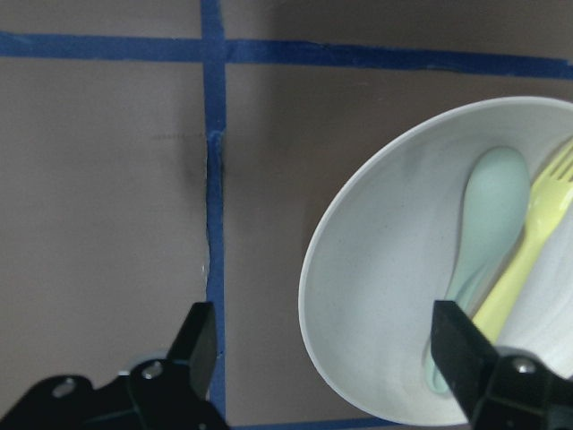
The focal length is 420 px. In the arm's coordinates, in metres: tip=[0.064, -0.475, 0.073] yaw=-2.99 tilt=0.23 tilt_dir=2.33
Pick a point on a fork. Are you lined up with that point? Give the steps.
Fork: at (551, 188)
Spot straight below the gripper: (306, 258)
Error right in the picture ≈ 0.136 m
Error up in the picture ≈ 0.020 m
Picture right, in the arm's axes = (cos(yaw), sin(yaw)) = (cos(-2.99), sin(-2.99)) = (-0.989, -0.151)
Picture up, in the arm's axes = (-sin(yaw), cos(yaw)) = (0.151, -0.989)
Move = error right × picture right + error up × picture up = 0.136 × (-0.989, -0.151) + 0.020 × (0.151, -0.989) = (-0.131, -0.040) m
Target = tip + move = (0.064, -0.475) + (-0.131, -0.040) = (-0.067, -0.515) m
Distance to move = √((-0.131)² + (-0.040)²) = 0.137 m
Lined up (within 0.02 m)? 0.137 ≥ 0.02, so no
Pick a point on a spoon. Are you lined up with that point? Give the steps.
Spoon: at (496, 197)
Spot straight below the gripper: (306, 258)
Error right in the picture ≈ 0.101 m
Error up in the picture ≈ 0.019 m
Picture right, in the arm's axes = (cos(yaw), sin(yaw)) = (cos(-2.99), sin(-2.99)) = (-0.989, -0.151)
Picture up, in the arm's axes = (-sin(yaw), cos(yaw)) = (0.151, -0.989)
Move = error right × picture right + error up × picture up = 0.101 × (-0.989, -0.151) + 0.019 × (0.151, -0.989) = (-0.097, -0.034) m
Target = tip + move = (0.064, -0.475) + (-0.097, -0.034) = (-0.033, -0.509) m
Distance to move = √((-0.097)² + (-0.034)²) = 0.103 m
Lined up (within 0.02 m)? 0.103 ≥ 0.02, so no
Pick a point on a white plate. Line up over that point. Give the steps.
White plate: at (380, 259)
Spot straight below the gripper: (306, 258)
Error right in the picture ≈ 0.047 m
Error up in the picture ≈ -0.021 m
Picture right, in the arm's axes = (cos(yaw), sin(yaw)) = (cos(-2.99), sin(-2.99)) = (-0.989, -0.151)
Picture up, in the arm's axes = (-sin(yaw), cos(yaw)) = (0.151, -0.989)
Move = error right × picture right + error up × picture up = 0.047 × (-0.989, -0.151) + (-0.021) × (0.151, -0.989) = (-0.050, 0.014) m
Target = tip + move = (0.064, -0.475) + (-0.050, 0.014) = (0.014, -0.461) m
Distance to move = √((-0.050)² + 0.014²) = 0.052 m
Lined up before the move (within 0.02 m)? 0.052 ≥ 0.02, so no
